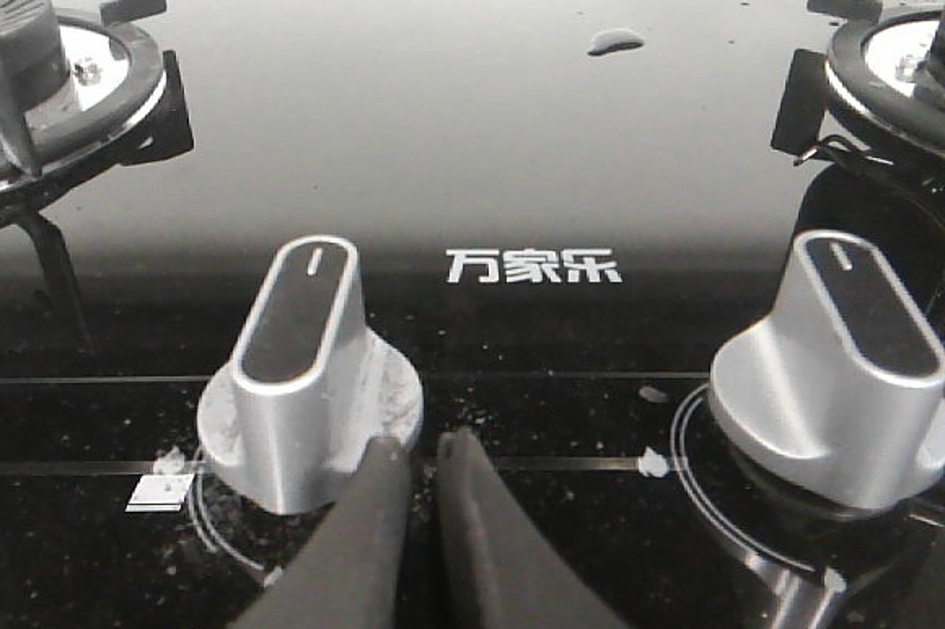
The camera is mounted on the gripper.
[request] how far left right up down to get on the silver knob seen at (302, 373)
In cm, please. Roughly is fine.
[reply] Left 2 cm, up 1 cm.
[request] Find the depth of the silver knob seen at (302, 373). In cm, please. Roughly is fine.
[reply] 13 cm.
